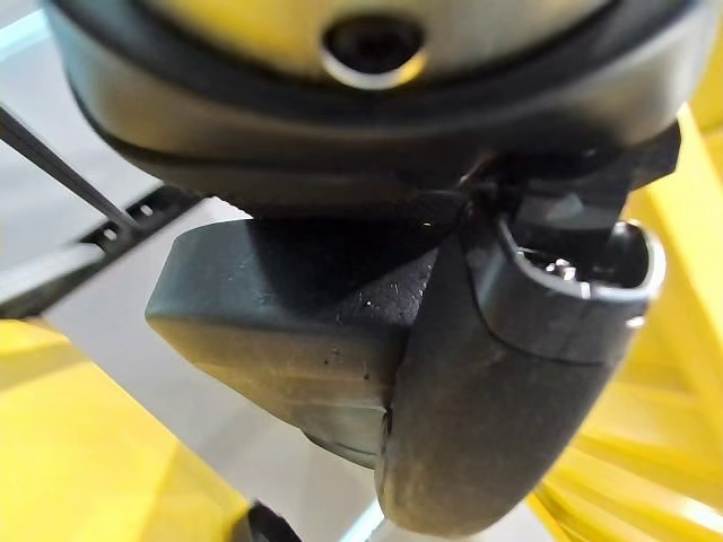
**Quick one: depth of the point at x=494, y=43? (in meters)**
Approx. 0.045 m

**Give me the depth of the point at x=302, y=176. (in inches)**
Approx. 2.4 in

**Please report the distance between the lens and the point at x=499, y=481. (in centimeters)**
Approx. 7.6 cm

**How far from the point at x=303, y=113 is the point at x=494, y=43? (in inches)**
Approx. 1.1 in

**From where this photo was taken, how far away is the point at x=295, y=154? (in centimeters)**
Approx. 5.6 cm

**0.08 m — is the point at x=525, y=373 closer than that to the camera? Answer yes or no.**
Yes

